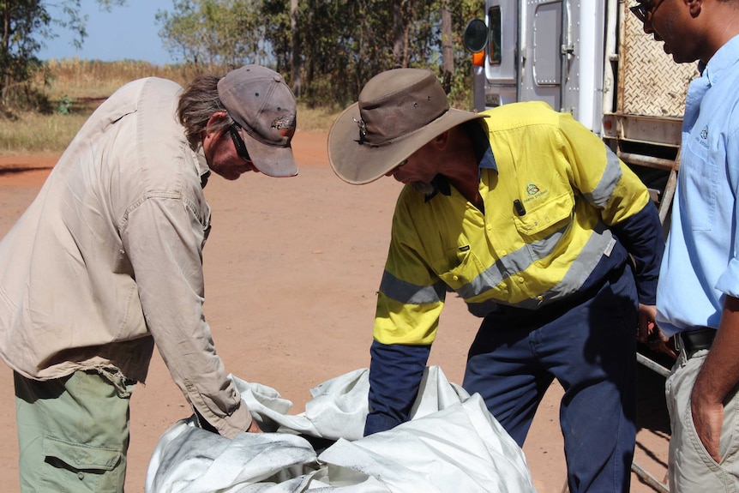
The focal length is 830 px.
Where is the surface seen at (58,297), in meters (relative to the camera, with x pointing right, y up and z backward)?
(-0.90, -0.15, -2.38)

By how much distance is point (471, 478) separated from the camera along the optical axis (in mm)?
1910

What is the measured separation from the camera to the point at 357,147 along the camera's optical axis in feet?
8.02

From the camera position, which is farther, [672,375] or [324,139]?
[324,139]

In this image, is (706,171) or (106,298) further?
(106,298)

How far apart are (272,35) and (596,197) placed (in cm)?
2589

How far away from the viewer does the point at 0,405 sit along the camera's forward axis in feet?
15.1

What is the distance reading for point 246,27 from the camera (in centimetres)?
2939

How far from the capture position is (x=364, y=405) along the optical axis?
2512 mm

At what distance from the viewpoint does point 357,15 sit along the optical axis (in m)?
23.8

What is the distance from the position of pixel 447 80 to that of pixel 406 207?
16747mm

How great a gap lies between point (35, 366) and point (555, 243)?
5.23 feet

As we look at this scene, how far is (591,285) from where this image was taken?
2.65m

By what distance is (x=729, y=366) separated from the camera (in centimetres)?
177

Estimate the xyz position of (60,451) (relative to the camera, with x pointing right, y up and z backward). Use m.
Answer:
(-0.94, -0.62, -2.50)

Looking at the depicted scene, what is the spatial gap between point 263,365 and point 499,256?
286 centimetres

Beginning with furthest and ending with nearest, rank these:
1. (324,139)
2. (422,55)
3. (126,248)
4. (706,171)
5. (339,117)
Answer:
(422,55) → (324,139) → (339,117) → (126,248) → (706,171)

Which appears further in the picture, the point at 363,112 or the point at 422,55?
the point at 422,55

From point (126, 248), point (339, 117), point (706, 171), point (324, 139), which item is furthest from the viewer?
point (324, 139)

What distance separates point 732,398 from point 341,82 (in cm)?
2242

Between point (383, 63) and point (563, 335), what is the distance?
20.8 m

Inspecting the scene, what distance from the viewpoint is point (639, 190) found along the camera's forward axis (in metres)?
2.58

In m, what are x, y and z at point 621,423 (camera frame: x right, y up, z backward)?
(0.83, -0.58, -2.71)
